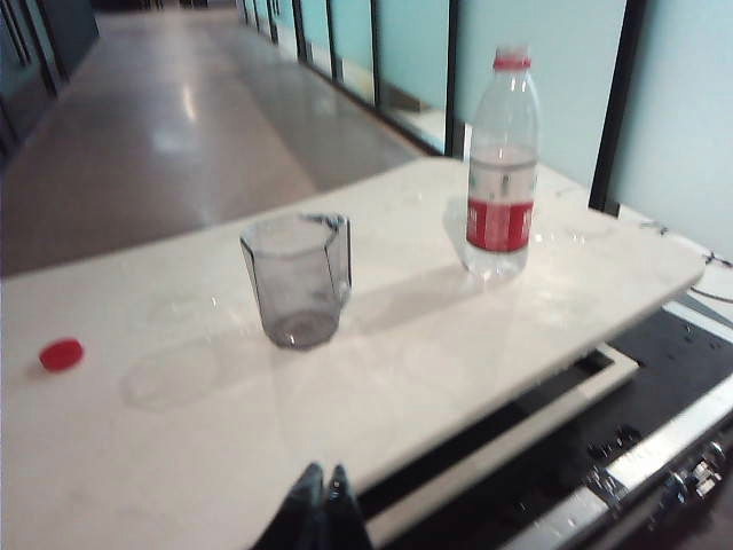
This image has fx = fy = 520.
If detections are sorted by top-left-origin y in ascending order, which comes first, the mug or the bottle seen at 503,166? the bottle
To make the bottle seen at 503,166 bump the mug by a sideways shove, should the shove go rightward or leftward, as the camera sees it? leftward
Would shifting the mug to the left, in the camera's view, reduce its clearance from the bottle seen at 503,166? no
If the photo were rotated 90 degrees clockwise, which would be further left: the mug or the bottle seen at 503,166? the mug
